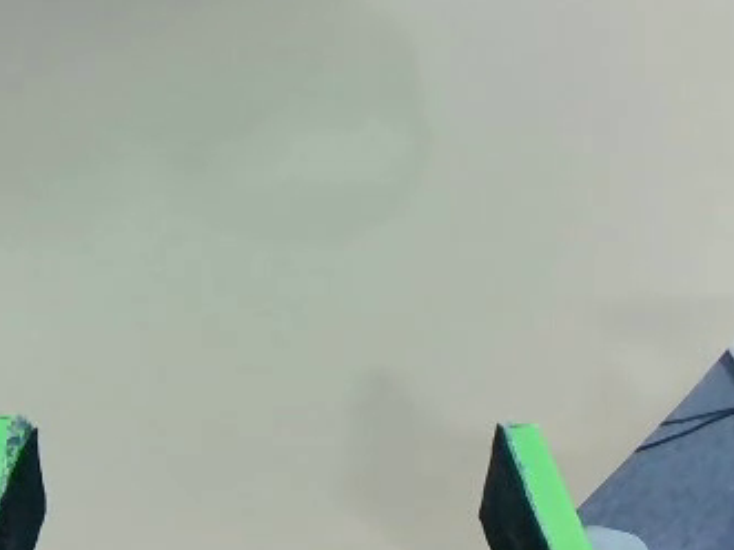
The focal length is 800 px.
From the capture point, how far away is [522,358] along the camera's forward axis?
33.2 centimetres

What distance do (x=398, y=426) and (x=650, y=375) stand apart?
11.6 centimetres

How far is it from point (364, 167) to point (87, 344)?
133mm

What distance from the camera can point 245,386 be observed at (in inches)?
12.34

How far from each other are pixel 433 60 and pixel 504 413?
151 mm

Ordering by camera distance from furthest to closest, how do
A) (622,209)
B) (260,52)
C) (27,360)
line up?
(622,209)
(260,52)
(27,360)

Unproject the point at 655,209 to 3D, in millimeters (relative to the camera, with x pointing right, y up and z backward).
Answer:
(131, 27, -347)

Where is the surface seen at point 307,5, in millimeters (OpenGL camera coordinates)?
(-24, 114, -328)

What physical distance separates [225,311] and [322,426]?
2.38 inches

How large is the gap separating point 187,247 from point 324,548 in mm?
135

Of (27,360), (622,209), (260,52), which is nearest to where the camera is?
(27,360)

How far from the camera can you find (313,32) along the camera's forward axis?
0.33 m

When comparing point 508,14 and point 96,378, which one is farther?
point 508,14

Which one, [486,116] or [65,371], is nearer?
[65,371]

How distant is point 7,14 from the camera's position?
0.31m

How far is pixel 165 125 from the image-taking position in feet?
1.03

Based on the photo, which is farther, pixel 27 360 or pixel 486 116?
pixel 486 116

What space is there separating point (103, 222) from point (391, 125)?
0.410 ft

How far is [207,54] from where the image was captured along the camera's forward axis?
1.048 feet

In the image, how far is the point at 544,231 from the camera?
0.34m

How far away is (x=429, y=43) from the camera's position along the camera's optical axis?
335 mm

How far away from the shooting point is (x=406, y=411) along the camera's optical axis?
0.32 meters

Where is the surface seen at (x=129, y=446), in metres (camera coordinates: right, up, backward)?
(-0.092, -0.070, -0.305)
